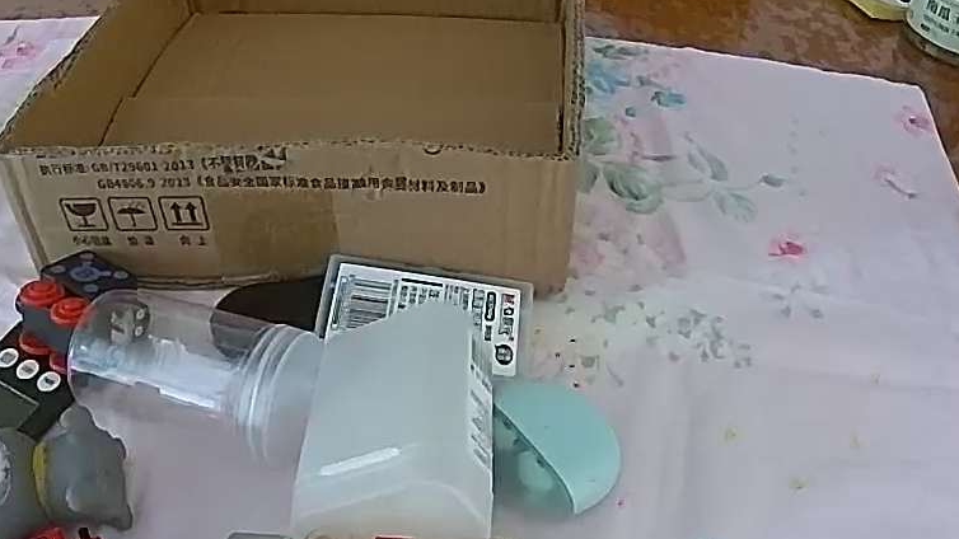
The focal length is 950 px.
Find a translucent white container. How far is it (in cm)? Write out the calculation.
Location: (393, 457)
Opposite edges: (311, 419), (490, 424)
Size in pixels = sqrt((490 - 311)**2 + (424 - 419)**2) = 179 px
Physical size ~ 6.2 cm
Distance from the camera = focal length * physical size / size in pixels = 950 * 6.2 / 179 = 32.9 cm
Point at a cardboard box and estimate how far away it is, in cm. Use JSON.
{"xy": [280, 102], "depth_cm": 48.8}
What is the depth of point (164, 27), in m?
0.518
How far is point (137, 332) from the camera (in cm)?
33.7
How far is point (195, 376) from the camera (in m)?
0.341
